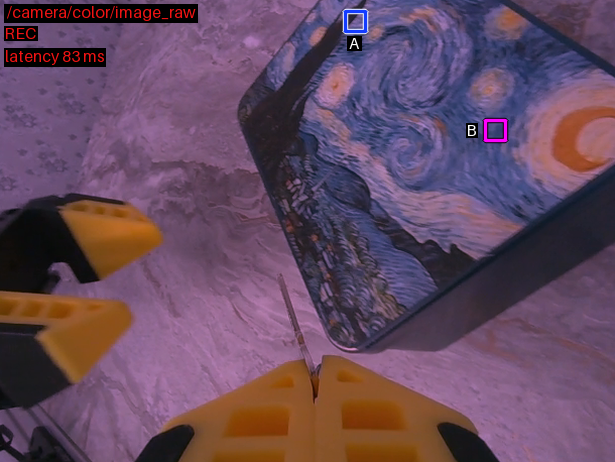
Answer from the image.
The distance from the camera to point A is 190 millimetres.
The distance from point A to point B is 100 millimetres.
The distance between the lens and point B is 129 millimetres.
